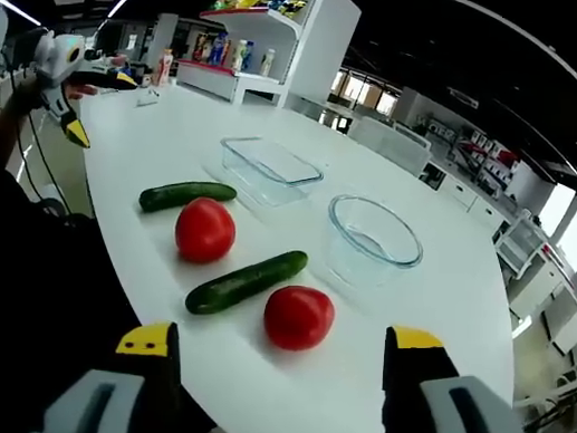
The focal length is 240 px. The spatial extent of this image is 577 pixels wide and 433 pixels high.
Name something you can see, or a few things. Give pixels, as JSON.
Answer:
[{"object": "empty rectangular glass container", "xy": [270, 170]}]

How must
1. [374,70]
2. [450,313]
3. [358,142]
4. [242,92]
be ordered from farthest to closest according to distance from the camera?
[374,70]
[358,142]
[242,92]
[450,313]

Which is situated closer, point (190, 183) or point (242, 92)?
point (190, 183)

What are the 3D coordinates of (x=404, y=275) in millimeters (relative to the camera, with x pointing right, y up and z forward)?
(205, -104, 372)

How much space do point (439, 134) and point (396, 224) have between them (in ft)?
22.901

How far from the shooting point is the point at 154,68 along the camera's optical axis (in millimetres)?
1018

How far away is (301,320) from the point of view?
0.624 ft

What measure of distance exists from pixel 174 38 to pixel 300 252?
817.2 cm

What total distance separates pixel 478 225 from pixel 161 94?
5.355 ft

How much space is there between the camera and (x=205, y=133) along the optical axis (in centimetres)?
61.0

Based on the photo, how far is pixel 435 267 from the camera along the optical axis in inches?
16.73

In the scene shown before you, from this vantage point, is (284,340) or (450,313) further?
(450,313)

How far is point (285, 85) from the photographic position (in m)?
1.215

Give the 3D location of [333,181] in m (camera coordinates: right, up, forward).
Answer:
(0.117, 0.092, 0.602)

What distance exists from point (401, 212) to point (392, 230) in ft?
0.766

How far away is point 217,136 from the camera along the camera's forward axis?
2.002 ft

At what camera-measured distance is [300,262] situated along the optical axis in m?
0.284

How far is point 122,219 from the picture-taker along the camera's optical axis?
0.880ft
